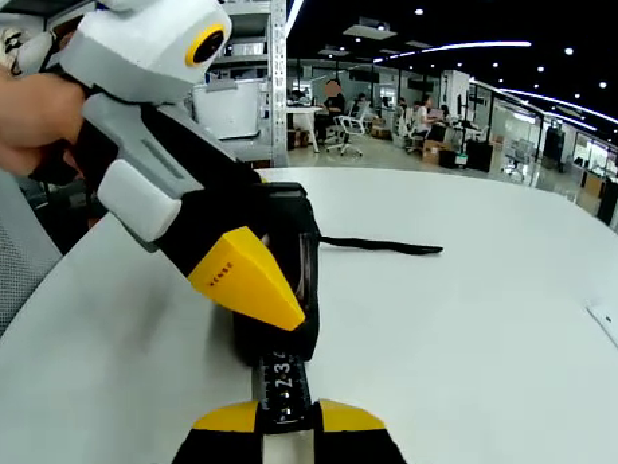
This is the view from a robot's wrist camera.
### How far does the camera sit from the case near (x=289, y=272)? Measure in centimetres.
13.4cm.

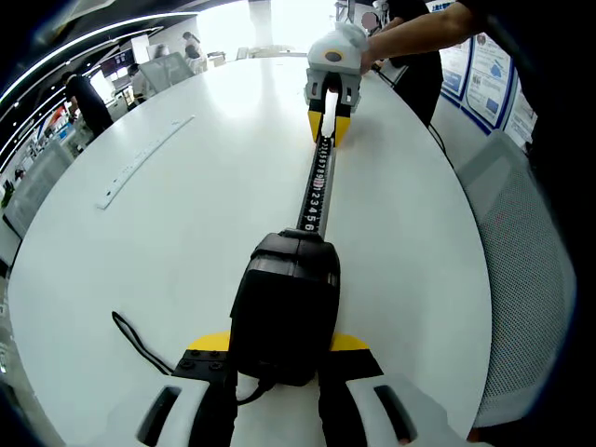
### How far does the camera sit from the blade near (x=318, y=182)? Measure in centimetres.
22.4cm.

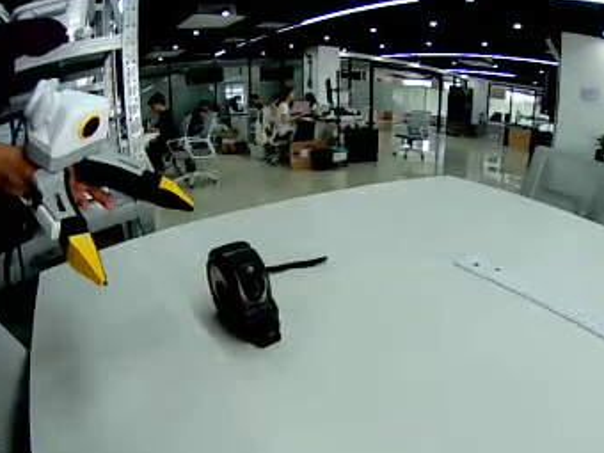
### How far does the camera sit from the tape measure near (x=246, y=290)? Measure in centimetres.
35.8cm.

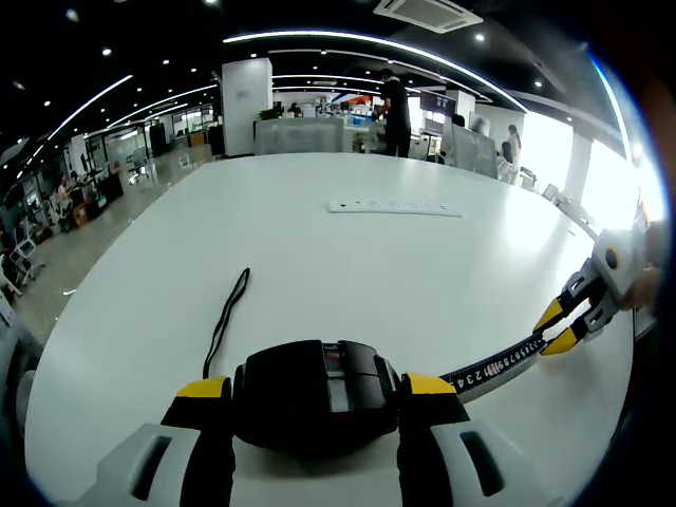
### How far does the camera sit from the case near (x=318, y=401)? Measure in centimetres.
6.7cm.

